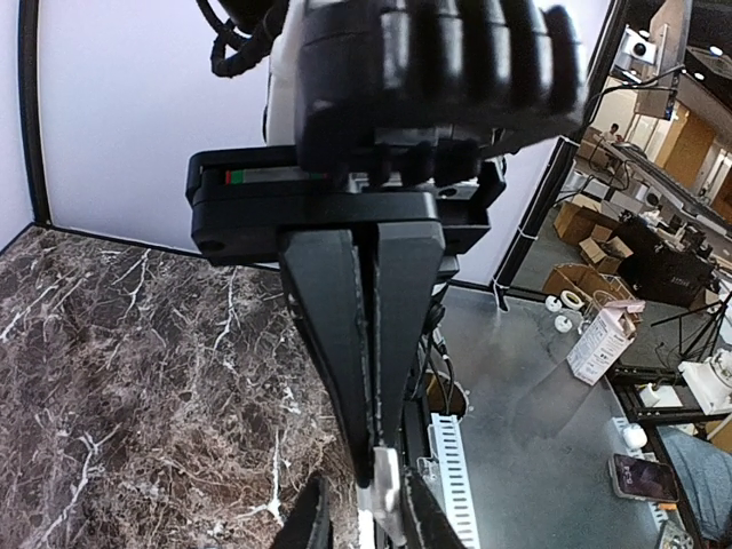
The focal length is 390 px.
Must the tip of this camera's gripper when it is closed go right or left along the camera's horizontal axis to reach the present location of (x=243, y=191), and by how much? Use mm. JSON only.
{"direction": "left", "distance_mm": 34}

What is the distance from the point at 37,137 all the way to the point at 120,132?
0.215 metres

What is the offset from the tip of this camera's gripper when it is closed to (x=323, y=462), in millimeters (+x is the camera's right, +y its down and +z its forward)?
(-42, 166, 336)

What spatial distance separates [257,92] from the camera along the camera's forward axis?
579mm

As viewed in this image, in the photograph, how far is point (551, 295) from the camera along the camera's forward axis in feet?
2.762

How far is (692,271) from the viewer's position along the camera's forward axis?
8.540 feet

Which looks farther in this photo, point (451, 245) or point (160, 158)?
point (160, 158)

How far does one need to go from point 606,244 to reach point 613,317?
3.061 meters

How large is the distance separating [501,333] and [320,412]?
0.391m

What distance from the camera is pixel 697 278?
2.619 m

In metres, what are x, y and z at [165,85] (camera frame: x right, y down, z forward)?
(-0.327, -0.326, 0.562)

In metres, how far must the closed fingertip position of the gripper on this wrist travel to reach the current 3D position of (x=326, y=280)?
0.055

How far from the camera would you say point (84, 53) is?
0.510 metres

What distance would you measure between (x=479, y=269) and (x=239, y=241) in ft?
2.422

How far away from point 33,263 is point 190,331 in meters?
0.352

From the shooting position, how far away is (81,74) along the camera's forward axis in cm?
53.3

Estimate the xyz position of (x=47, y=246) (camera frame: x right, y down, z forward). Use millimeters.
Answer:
(-586, -56, 584)

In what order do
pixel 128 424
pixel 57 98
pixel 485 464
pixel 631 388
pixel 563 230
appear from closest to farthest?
pixel 128 424 < pixel 485 464 < pixel 57 98 < pixel 631 388 < pixel 563 230

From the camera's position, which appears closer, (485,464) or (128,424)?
(128,424)

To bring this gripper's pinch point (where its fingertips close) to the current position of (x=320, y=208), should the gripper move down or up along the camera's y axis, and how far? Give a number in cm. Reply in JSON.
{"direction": "up", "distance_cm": 7.3}

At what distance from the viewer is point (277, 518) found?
1.174 ft

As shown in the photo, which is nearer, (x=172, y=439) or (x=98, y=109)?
(x=172, y=439)

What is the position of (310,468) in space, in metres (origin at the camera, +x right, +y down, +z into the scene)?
(-0.053, 0.223, 0.417)

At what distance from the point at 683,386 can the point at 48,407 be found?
122.8 centimetres

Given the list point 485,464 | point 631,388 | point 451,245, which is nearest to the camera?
point 451,245

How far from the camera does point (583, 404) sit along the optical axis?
0.594 m

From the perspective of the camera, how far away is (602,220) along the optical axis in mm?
3019
